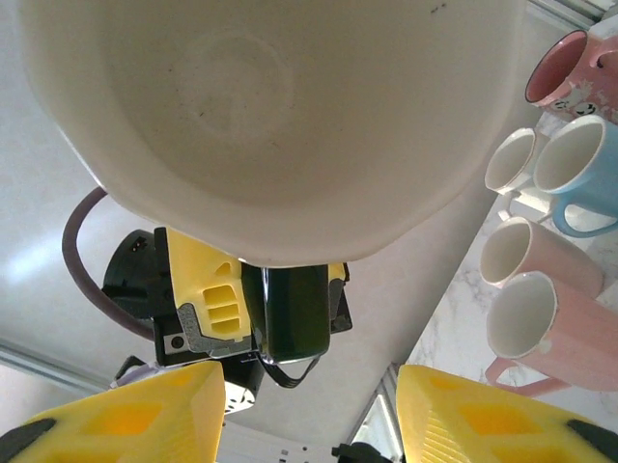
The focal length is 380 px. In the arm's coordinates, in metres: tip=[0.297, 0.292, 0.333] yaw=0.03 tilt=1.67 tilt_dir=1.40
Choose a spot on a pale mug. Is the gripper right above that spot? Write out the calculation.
Pale mug: at (546, 327)
Spot straight below the gripper: (311, 381)
Offset right in the image ≈ 0.010 m
Offset up in the image ≈ 0.208 m
Image right, in the arm's axes = (cos(yaw), sin(yaw)) = (cos(0.03), sin(0.03)) = (1.000, 0.030)
Image up, in the arm's axes = (-sin(yaw), cos(yaw)) = (-0.030, 1.000)
Move = offset right * image right + offset up * image up = 0.010 * (1.000, 0.030) + 0.208 * (-0.030, 1.000) = (0.004, 0.208) m
Target = tip + move = (0.297, 0.292) + (0.004, 0.208) = (0.301, 0.500) m
Length of the move = sqrt(0.004^2 + 0.208^2) = 0.208 m
Lined up (within 0.02 m)? 0.208 >= 0.02, so no
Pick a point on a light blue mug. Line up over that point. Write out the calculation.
Light blue mug: at (575, 169)
Spot straight below the gripper: (311, 381)
Offset right in the image ≈ 0.155 m
Offset up in the image ≈ 0.306 m
Image right, in the arm's axes = (cos(yaw), sin(yaw)) = (cos(0.03), sin(0.03)) = (1.000, 0.030)
Image up, in the arm's axes = (-sin(yaw), cos(yaw)) = (-0.030, 1.000)
Move = offset right * image right + offset up * image up = 0.155 * (1.000, 0.030) + 0.306 * (-0.030, 1.000) = (0.146, 0.311) m
Target = tip + move = (0.297, 0.292) + (0.146, 0.311) = (0.443, 0.603) m
Length of the move = sqrt(0.146^2 + 0.311^2) = 0.344 m
Lined up before the move (within 0.02 m)? 0.344 >= 0.02, so no
